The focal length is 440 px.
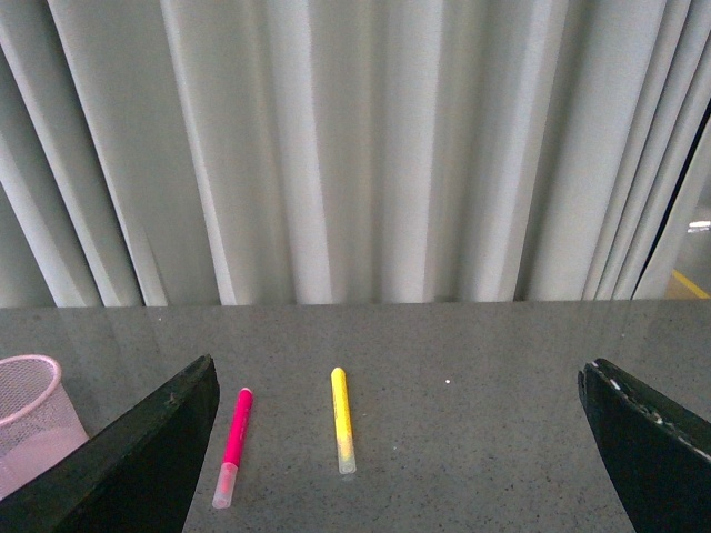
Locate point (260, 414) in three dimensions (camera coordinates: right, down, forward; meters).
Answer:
(-0.103, 0.154, 0.474)

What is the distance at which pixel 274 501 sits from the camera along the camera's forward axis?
383 millimetres

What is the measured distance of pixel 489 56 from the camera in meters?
0.539

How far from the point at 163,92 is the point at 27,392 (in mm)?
370

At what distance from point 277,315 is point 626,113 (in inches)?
20.17

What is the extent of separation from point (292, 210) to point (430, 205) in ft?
0.626

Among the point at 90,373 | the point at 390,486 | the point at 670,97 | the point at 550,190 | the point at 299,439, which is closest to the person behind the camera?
the point at 390,486

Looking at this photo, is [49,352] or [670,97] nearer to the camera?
[670,97]

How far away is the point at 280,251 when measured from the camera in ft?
2.249

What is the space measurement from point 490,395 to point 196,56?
50.4 centimetres

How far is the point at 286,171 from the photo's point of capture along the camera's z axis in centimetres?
59.4

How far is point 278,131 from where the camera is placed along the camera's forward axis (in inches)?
22.62

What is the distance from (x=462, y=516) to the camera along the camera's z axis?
1.209 ft

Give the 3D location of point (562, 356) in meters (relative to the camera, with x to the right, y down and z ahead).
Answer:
(0.259, 0.107, 0.551)

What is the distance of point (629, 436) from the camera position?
82 mm

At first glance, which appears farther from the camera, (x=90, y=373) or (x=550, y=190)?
(x=550, y=190)

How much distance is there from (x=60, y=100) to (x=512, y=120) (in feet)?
1.771

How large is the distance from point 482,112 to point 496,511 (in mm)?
459

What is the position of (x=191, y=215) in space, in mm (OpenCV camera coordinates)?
(-238, -81, 638)

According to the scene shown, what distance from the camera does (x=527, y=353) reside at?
1.828 feet

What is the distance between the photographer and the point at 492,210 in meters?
0.607

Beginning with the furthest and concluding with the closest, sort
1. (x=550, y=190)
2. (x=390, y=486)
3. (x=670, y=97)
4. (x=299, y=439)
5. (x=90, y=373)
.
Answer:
(x=550, y=190), (x=90, y=373), (x=670, y=97), (x=299, y=439), (x=390, y=486)

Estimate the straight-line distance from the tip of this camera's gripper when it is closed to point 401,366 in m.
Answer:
0.451

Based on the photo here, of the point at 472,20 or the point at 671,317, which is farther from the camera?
the point at 671,317

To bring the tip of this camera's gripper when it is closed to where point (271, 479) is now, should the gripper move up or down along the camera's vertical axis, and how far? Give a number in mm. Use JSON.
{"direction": "down", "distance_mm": 168}

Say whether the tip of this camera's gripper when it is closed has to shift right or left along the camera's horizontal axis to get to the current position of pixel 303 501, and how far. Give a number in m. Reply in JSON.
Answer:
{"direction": "left", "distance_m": 0.054}

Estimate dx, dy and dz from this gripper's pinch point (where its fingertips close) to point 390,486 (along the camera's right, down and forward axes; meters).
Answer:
(0.023, 0.170, 0.294)
